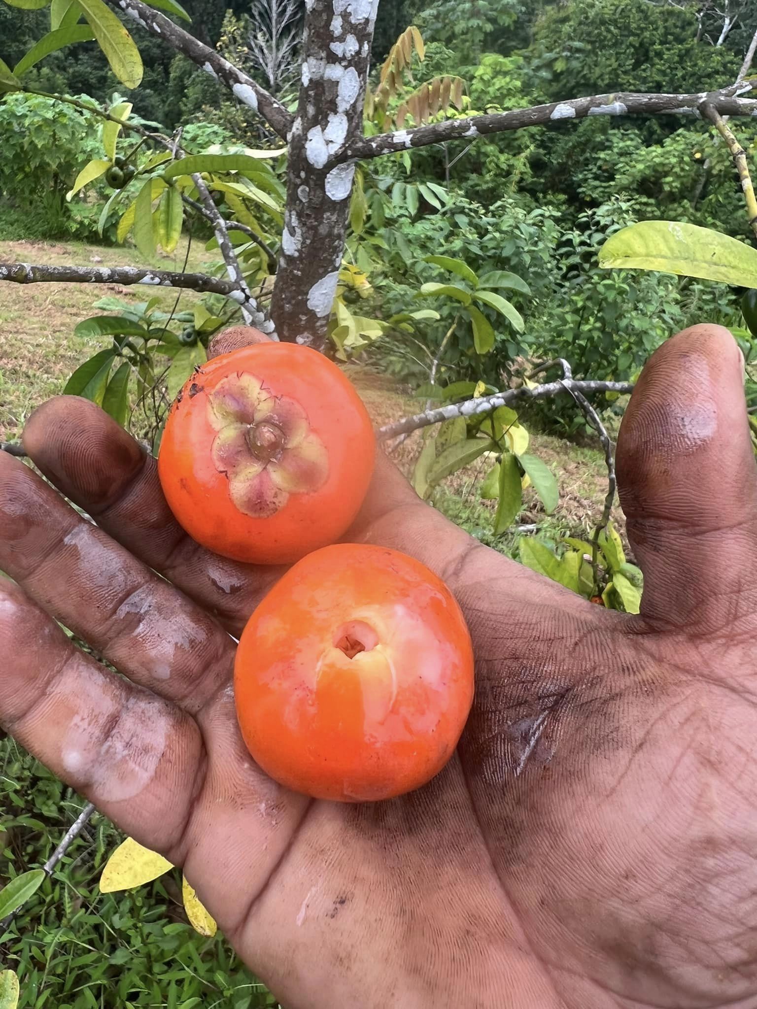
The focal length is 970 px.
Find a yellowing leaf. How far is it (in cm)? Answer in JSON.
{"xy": [131, 867], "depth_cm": 74.7}
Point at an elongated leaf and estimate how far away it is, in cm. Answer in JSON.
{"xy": [219, 162], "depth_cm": 71.3}
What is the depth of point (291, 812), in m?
0.635
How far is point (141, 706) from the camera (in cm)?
66.6
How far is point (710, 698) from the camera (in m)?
0.570
